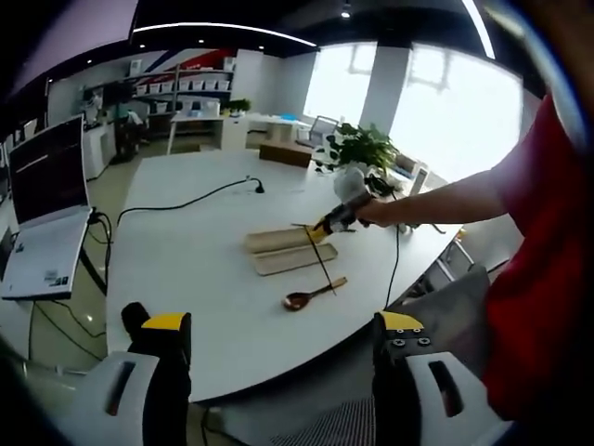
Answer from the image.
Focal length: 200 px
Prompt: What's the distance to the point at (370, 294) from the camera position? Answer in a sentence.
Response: That's 17 inches.

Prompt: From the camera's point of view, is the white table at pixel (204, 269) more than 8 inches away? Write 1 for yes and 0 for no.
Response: 1

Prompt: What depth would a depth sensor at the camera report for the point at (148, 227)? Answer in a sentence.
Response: The depth is 19 inches.

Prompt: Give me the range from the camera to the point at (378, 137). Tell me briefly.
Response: Maybe 39 inches.

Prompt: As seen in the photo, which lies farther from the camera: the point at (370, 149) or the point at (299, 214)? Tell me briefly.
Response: Looks like the point at (370, 149).

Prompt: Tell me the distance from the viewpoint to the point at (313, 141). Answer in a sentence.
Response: The point at (313, 141) sits about 124 inches away.

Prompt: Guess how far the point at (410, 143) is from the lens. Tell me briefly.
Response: Estimated at 86 inches.

